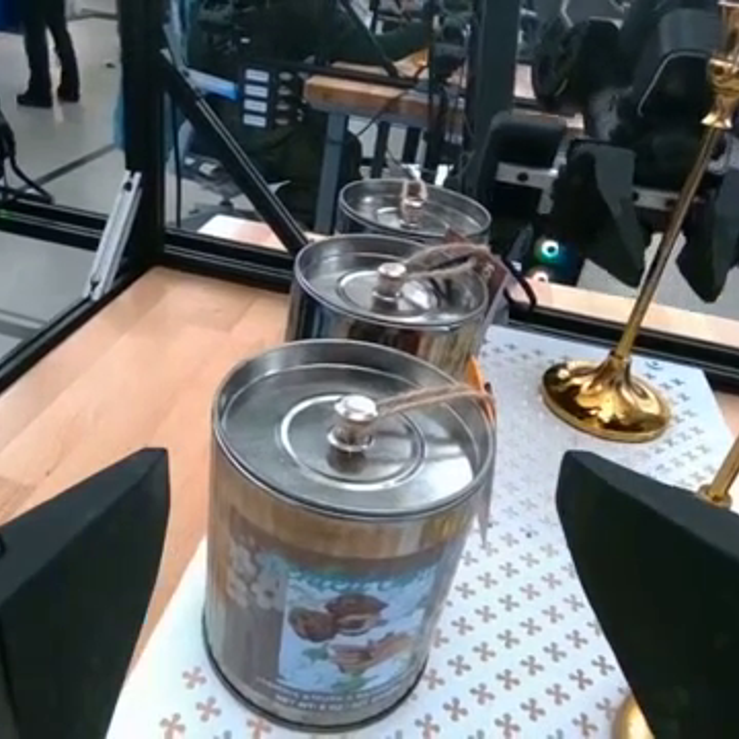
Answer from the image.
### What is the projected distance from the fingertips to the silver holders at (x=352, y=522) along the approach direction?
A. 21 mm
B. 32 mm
B.

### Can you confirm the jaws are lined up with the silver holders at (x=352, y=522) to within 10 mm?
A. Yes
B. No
B.

